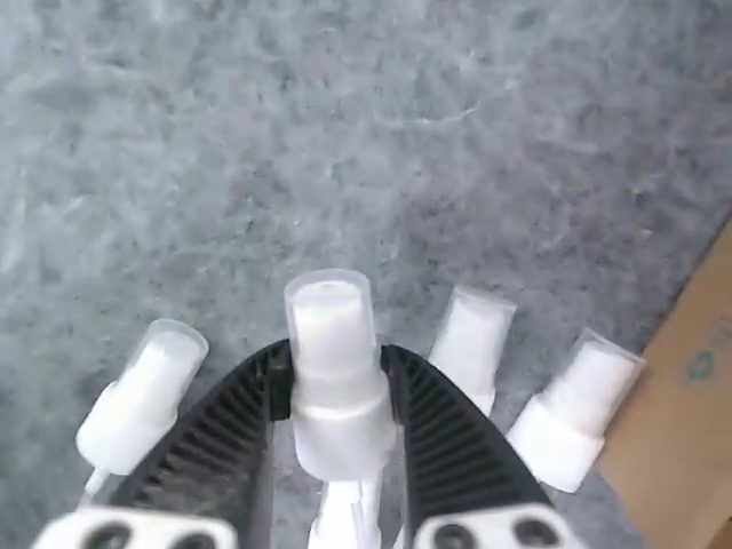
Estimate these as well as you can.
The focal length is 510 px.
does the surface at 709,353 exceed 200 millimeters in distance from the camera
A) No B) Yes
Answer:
A
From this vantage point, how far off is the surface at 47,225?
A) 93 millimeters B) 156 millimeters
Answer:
B
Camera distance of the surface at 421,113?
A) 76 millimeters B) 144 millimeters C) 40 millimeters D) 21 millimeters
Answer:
B
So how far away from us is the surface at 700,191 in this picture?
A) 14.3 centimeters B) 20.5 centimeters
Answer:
A
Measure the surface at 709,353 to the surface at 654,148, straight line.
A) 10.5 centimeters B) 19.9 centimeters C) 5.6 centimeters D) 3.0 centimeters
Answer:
C
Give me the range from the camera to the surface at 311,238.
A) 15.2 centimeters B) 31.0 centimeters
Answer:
A
